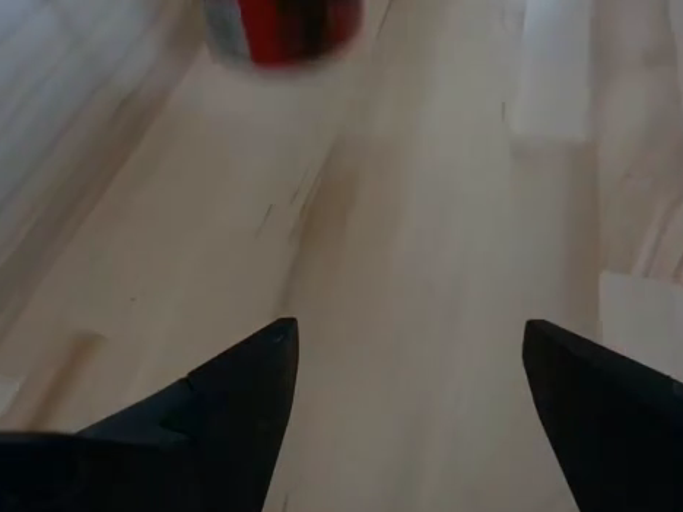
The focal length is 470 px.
Give me the depth of point (479,155).
Answer: Measured from the camera, point (479,155) is 24.6 centimetres away.
Quick sanity check: point (651,196) more than 30 centimetres out from the camera? Yes or no?
Answer: no
What distance separates point (679,225) from the camera?
Answer: Seen from the camera, point (679,225) lies at a depth of 21.1 centimetres.
